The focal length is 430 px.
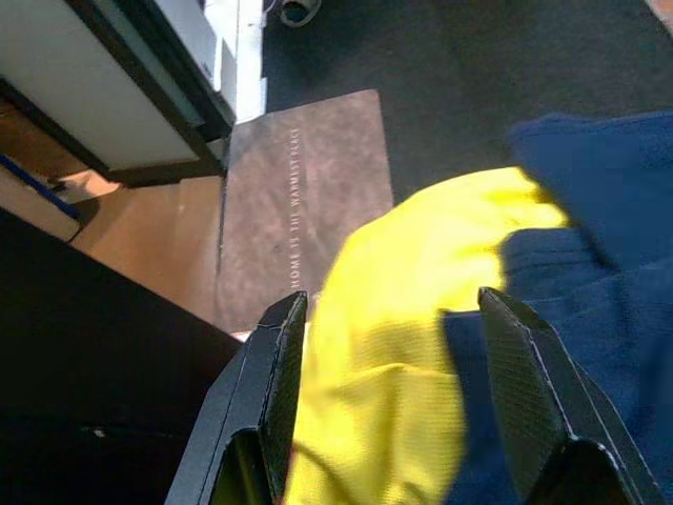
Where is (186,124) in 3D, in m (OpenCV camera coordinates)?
(-0.298, -0.246, 0.827)

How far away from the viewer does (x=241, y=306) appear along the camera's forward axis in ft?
2.640

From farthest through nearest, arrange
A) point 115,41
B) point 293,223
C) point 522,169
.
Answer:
point 293,223
point 115,41
point 522,169

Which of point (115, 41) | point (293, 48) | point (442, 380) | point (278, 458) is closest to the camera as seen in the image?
point (278, 458)

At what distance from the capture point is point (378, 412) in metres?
0.148

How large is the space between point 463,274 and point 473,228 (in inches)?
0.87

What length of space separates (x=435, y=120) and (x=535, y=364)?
0.846m

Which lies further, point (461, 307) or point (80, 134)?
point (80, 134)

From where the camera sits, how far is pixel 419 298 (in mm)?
152

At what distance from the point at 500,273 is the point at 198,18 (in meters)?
1.016

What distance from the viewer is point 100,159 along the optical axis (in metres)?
0.926

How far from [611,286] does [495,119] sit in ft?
2.555

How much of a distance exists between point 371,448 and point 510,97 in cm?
85.3

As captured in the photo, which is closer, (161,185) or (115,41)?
(115,41)

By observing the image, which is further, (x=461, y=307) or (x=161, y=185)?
(x=161, y=185)

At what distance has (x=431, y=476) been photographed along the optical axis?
137mm

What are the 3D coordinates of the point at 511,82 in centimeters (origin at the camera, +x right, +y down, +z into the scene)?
(34.4, -34.0, 85.7)

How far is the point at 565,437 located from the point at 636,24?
106.9cm

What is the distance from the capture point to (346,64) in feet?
3.259

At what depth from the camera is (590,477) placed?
6.6 cm

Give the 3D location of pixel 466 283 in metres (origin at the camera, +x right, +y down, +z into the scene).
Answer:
(0.045, 0.011, 0.154)

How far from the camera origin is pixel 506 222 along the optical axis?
0.557 feet

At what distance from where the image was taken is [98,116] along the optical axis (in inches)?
32.63
